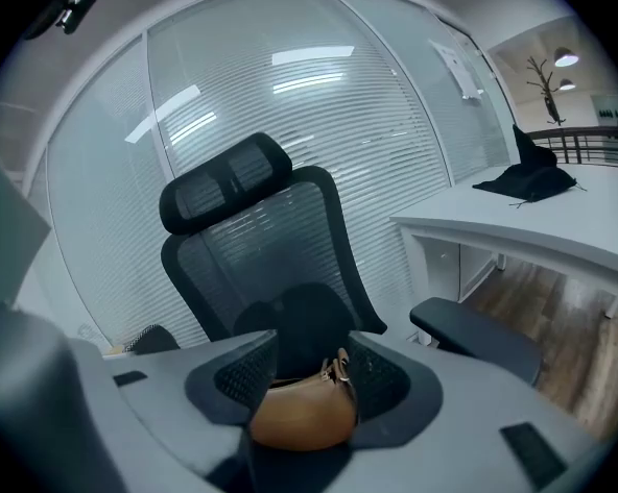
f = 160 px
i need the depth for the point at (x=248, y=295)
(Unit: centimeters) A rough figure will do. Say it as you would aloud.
Thirty-nine centimetres
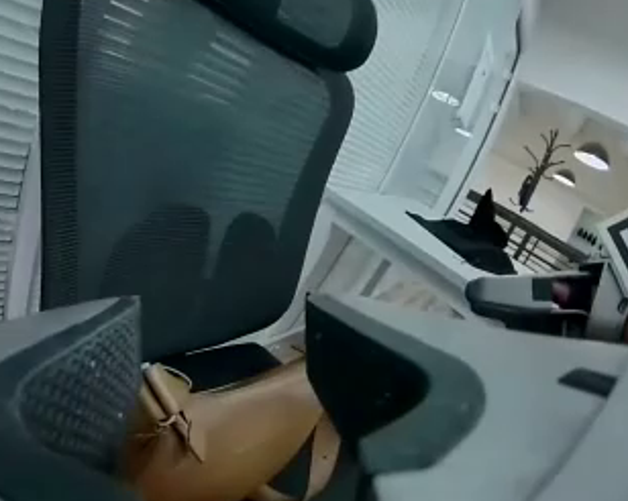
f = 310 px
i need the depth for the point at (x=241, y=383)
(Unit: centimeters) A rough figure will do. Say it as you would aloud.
Thirty-two centimetres
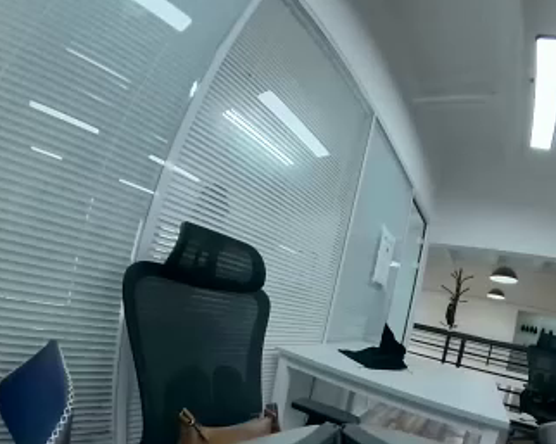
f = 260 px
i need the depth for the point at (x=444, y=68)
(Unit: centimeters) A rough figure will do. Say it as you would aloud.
Two hundred thirty-seven centimetres
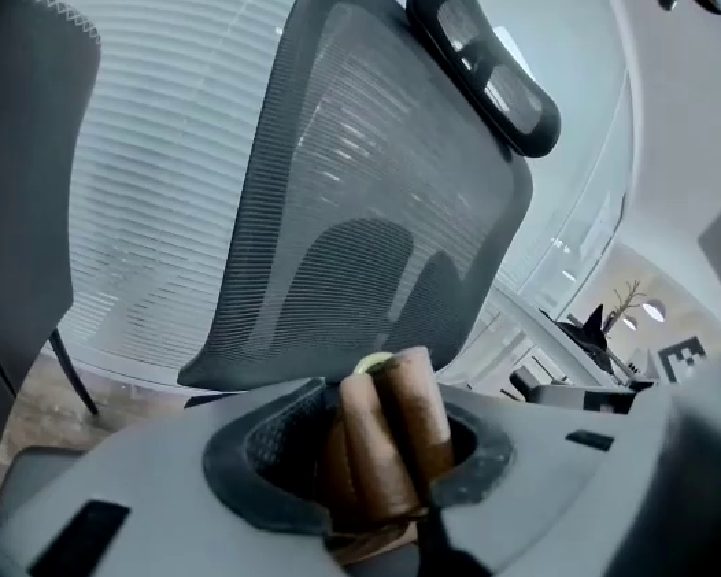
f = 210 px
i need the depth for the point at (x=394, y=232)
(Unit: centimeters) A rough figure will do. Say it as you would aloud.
Twenty-four centimetres
